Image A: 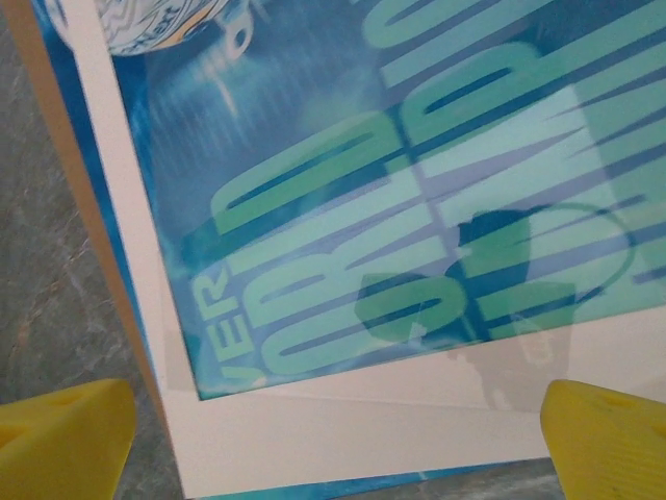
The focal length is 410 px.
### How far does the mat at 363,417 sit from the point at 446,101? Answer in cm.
14.8

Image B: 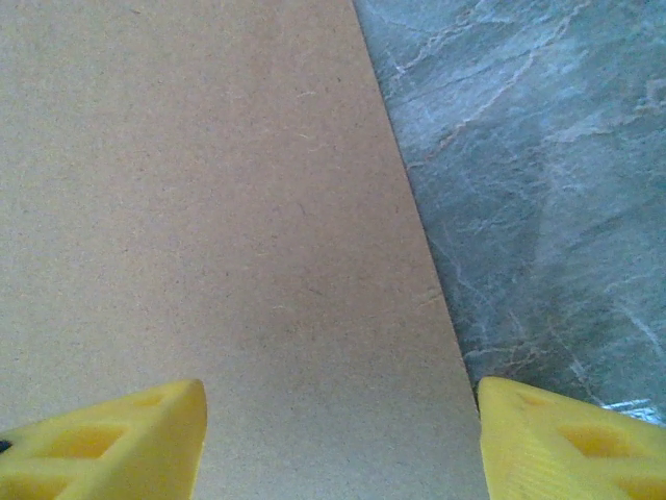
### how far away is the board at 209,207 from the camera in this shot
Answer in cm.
10.4

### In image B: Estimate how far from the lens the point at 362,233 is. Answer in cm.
9.3

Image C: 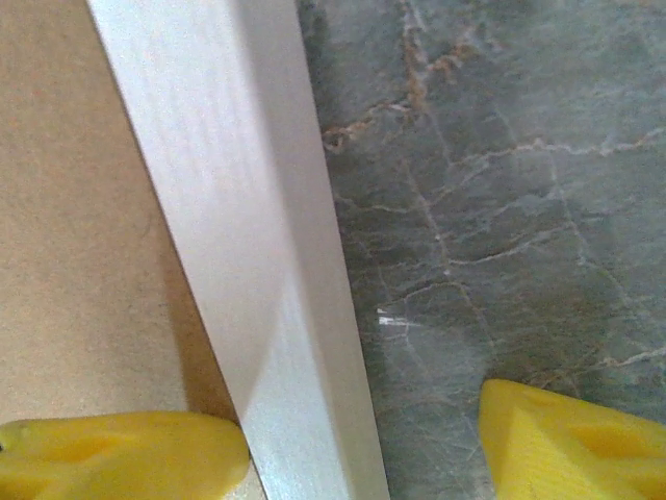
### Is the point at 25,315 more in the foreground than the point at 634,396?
No.

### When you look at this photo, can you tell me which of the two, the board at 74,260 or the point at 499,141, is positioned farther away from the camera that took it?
board at 74,260

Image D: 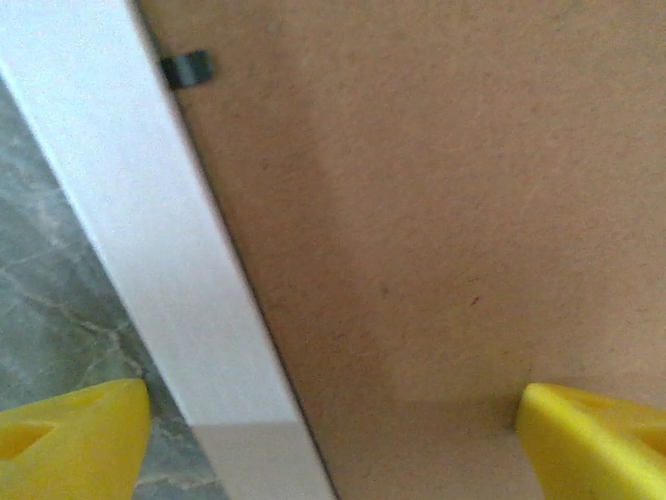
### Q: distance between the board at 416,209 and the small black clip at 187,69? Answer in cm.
4.9

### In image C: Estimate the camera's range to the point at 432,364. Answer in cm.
8.2

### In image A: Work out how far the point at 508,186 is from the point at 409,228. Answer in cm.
4.5

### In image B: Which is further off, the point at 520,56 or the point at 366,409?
point at 366,409

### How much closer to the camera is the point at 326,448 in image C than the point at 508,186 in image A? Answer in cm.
9.4

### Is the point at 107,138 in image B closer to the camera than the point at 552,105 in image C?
No.

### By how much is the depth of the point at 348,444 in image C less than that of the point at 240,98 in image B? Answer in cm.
2.1

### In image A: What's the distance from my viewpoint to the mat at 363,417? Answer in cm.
19.1

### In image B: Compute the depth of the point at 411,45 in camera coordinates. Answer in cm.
8.3

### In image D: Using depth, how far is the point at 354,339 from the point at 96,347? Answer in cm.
5.6

